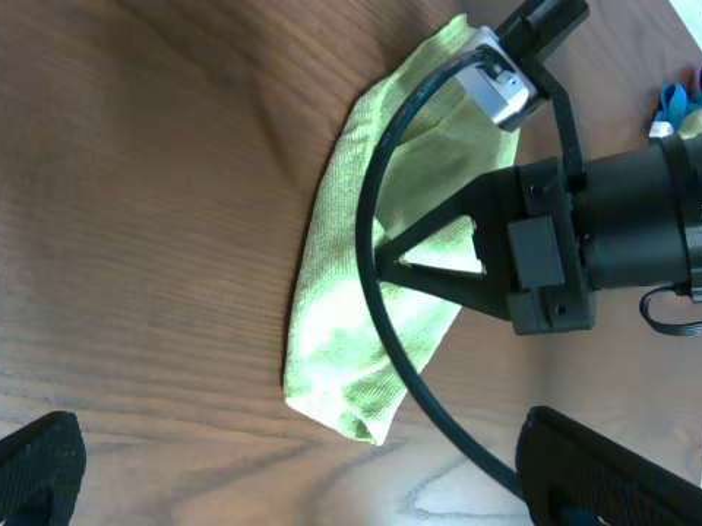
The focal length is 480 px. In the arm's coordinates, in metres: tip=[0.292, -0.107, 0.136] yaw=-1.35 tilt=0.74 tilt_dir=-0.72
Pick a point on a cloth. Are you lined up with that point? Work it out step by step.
Cloth: pixel (344, 387)
Going straight down, the gripper lands at: (97, 324)
Offset right in the picture ≈ 0.138 m
Offset up in the picture ≈ -0.049 m
Picture right, in the arm's axes = (cos(yaw), sin(yaw)) = (cos(-1.35), sin(-1.35)) = (0.219, -0.976)
Picture up, in the arm's axes = (-sin(yaw), cos(yaw)) = (0.976, 0.219)
Move = offset right × picture right + offset up × picture up = 0.138 × (0.219, -0.976) + (-0.049) × (0.976, 0.219) = (-0.018, -0.145) m
New position = tip + move = (0.292, -0.107) + (-0.018, -0.145) = (0.274, -0.252) m
Length of the move = √((-0.018)² + (-0.145)²) = 0.146 m
Lined up (within 0.02 m)? 0.146 ≥ 0.02, so no
